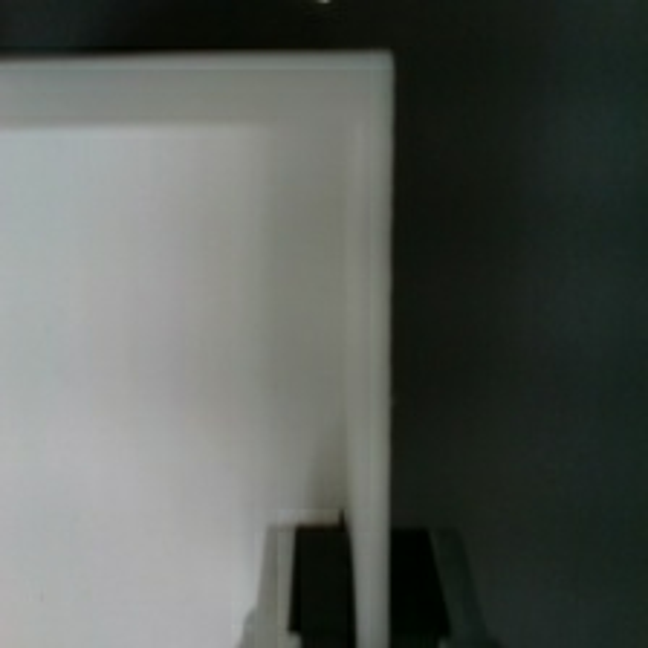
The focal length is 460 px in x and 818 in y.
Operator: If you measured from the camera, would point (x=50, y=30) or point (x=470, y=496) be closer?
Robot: point (x=50, y=30)
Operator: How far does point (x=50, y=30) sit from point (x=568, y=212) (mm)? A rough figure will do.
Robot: 196
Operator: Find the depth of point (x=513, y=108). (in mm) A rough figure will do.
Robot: 171
